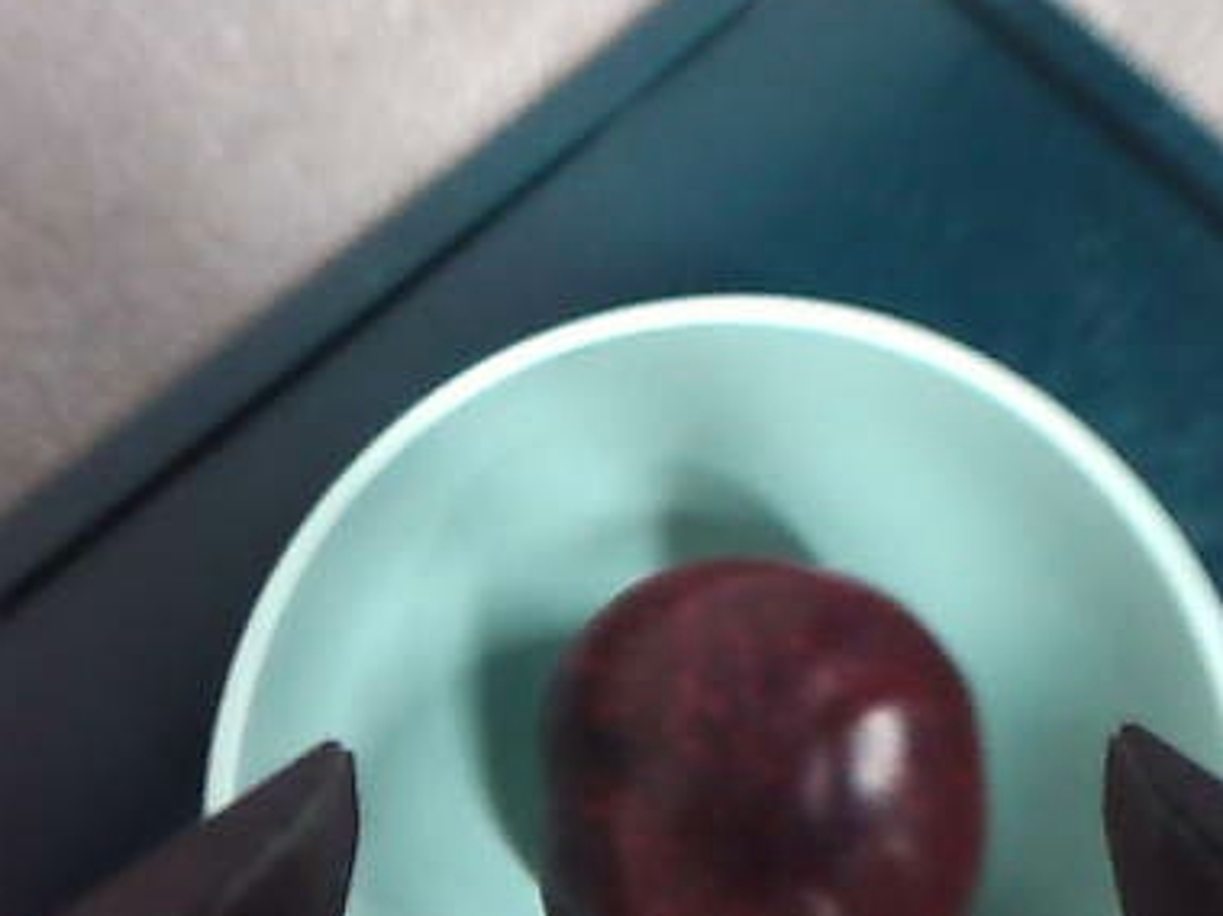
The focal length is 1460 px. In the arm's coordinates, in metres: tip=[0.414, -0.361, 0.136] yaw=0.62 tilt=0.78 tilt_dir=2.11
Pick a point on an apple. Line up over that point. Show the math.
Apple: pixel (759, 730)
Spot straight below the gripper: (714, 862)
Gap right in the image ≈ 0.005 m
Gap up in the image ≈ 0.016 m
Image right, in the arm's axes = (cos(yaw), sin(yaw)) = (cos(0.62), sin(0.62)) = (0.814, 0.581)
Image up, in the arm's axes = (-sin(yaw), cos(yaw)) = (-0.581, 0.814)
Move = gap right × image right + gap up × image up = 0.005 × (0.814, 0.581) + 0.016 × (-0.581, 0.814) = (-0.005, 0.016) m
Goal = tip + move = (0.414, -0.361) + (-0.005, 0.016) = (0.409, -0.345) m
Distance to move = √((-0.005)² + 0.016²) = 0.017 m
Lined up already (within 0.02 m)? 0.017 < 0.02, so yes
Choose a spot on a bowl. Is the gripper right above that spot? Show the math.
Bowl: pixel (637, 440)
Spot straight below the gripper: (714, 862)
Gap right in the image ≈ -0.010 m
Gap up in the image ≈ 0.061 m
Image right, in the arm's axes = (cos(yaw), sin(yaw)) = (cos(0.62), sin(0.62)) = (0.814, 0.581)
Image up, in the arm's axes = (-sin(yaw), cos(yaw)) = (-0.581, 0.814)
Move = gap right × image right + gap up × image up = -0.010 × (0.814, 0.581) + 0.061 × (-0.581, 0.814) = (-0.044, 0.044) m
Goal = tip + move = (0.414, -0.361) + (-0.044, 0.044) = (0.370, -0.317) m
Distance to move = √((-0.044)² + 0.044²) = 0.062 m
Lined up (within 0.02 m)? 0.062 ≥ 0.02, so no
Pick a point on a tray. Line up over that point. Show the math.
Tray: pixel (859, 114)
Spot straight below the gripper: (714, 862)
Gap right in the image ≈ 0.029 m
Gap up in the image ≈ 0.137 m
Image right, in the arm's axes = (cos(yaw), sin(yaw)) = (cos(0.62), sin(0.62)) = (0.814, 0.581)
Image up, in the arm's axes = (-sin(yaw), cos(yaw)) = (-0.581, 0.814)
Move = gap right × image right + gap up × image up = 0.029 × (0.814, 0.581) + 0.137 × (-0.581, 0.814) = (-0.056, 0.128) m
Goal = tip + move = (0.414, -0.361) + (-0.056, 0.128) = (0.358, -0.233) m
Distance to move = √((-0.056)² + 0.128²) = 0.140 m
Lined up already (within 0.02 m)? 0.140 ≥ 0.02, so no
